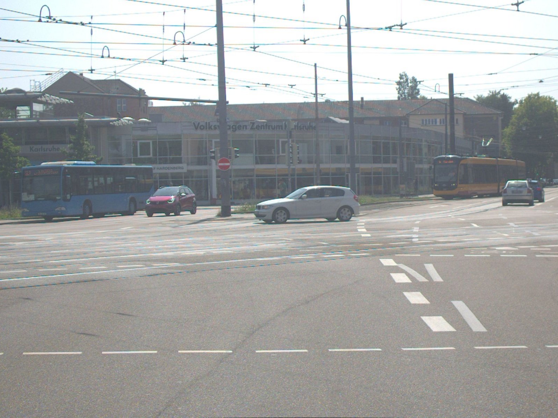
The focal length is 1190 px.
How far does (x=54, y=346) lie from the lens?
11.6 metres

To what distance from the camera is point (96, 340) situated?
39.6ft

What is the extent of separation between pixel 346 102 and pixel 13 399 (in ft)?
194

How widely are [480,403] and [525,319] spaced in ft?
17.6

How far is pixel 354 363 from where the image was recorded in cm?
1038

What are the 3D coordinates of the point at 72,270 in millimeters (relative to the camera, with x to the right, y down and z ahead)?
(-3659, 1085, 21189)

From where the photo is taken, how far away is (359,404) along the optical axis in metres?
8.59

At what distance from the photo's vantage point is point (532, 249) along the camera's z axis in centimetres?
2536

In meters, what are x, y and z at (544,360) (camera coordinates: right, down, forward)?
(2.38, 1.35, 10.68)

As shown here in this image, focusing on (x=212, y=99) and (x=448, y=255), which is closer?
(x=448, y=255)

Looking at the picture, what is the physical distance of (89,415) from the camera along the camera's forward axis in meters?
8.00

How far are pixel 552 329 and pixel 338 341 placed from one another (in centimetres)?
260

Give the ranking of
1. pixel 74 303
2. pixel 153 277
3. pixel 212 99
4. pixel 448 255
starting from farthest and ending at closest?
pixel 212 99
pixel 448 255
pixel 153 277
pixel 74 303

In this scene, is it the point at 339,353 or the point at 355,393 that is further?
the point at 339,353

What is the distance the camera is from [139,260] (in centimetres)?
2414

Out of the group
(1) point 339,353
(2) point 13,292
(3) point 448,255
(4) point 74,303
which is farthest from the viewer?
(3) point 448,255

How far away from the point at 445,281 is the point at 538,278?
4.89 ft

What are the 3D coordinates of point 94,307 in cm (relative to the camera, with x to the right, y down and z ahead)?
(-233, 125, 1516)

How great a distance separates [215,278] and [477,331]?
23.8 ft

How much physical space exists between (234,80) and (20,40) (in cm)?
2526

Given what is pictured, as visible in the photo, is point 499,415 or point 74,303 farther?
point 74,303

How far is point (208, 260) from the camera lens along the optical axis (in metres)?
23.4

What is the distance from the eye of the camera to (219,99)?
5565 centimetres
